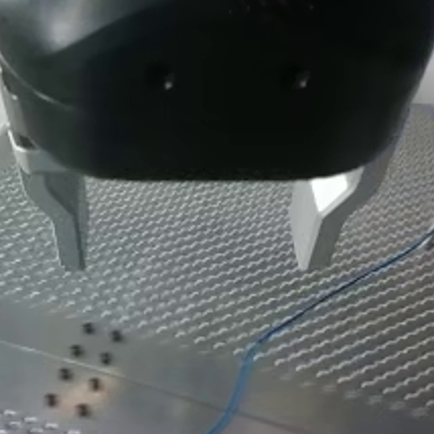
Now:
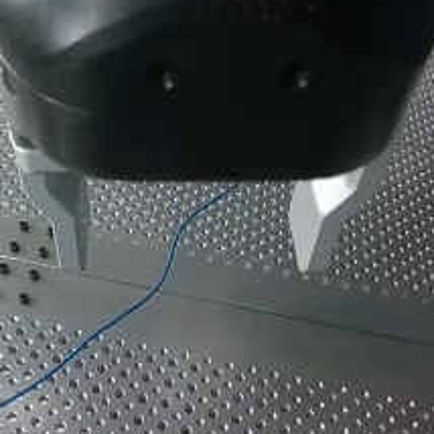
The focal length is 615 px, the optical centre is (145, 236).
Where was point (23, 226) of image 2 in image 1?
[86, 328]
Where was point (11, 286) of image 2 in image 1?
[70, 395]
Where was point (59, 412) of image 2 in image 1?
out of view
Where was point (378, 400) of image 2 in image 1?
out of view
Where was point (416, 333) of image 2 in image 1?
out of view
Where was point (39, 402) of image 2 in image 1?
out of view
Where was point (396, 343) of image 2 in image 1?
out of view
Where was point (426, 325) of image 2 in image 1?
out of view
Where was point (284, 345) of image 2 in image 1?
out of view
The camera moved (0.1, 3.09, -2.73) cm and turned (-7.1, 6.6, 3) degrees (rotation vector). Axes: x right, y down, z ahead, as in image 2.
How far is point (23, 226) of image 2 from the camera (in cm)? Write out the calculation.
Match in image 1: (86, 328)
Lens distortion: small
Corrected for the turn = (86, 328) rotated by (7.1, -6.6, -3) degrees = (17, 257)
Shift in y = 257 - 226 = 31 px
Pixels from centre = 257 - 236 = 21 px
Depth = (focal length * move down - pixels from centre * move ahead) / shift = (615 * 3.09 - 21 * (-2.73)) / 31 = (1900.35 - (-57.33)) / 31 = 1957.68 / 31 = 63.2 cm
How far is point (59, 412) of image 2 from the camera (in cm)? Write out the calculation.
Match in image 1: out of view, so can't triangulate
Estimated depth ≈ 50.4 cm
